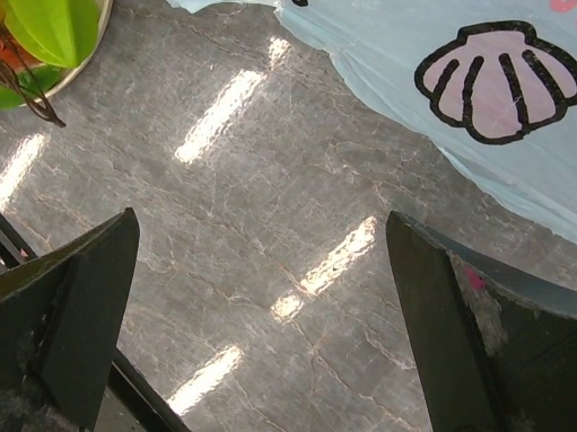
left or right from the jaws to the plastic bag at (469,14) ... right
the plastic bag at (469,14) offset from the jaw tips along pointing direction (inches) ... 1.6
